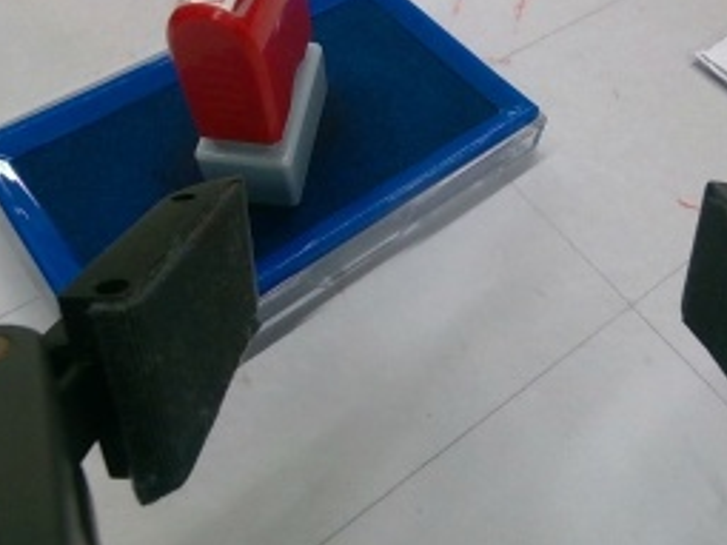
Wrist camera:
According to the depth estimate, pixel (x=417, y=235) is 6.9 in from the camera.
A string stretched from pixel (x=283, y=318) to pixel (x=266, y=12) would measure 2.9 in.
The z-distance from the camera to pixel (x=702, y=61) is 8.0 in.
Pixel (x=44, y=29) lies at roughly 8.7 in from the camera.
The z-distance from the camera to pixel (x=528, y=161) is 7.3 in.
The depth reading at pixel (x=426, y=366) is 6.1 in.
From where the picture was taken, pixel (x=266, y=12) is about 5.3 in away.
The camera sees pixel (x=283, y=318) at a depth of 6.4 in.
